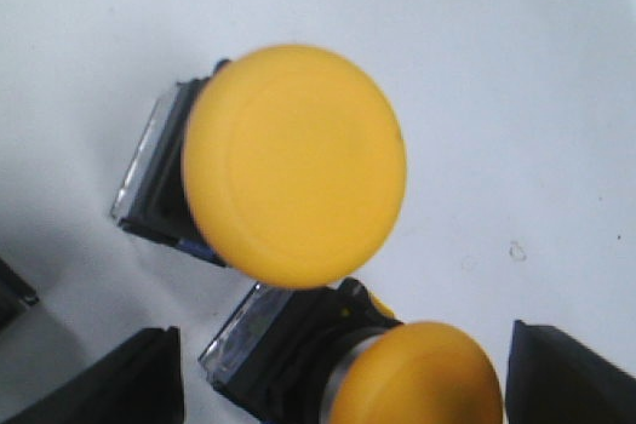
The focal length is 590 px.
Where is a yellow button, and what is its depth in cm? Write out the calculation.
Pixel: (294, 147)
Edges: (294, 46), (294, 287)
Size in pixels = 287 − 46 = 241 px
Physical size ≈ 3.8 cm
Depth = focal length × physical size / size in pixels = 590 × 3.8 / 241 = 9.3 cm
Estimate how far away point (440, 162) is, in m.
0.200
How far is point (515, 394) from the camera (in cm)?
11.7
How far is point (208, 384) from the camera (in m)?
0.165
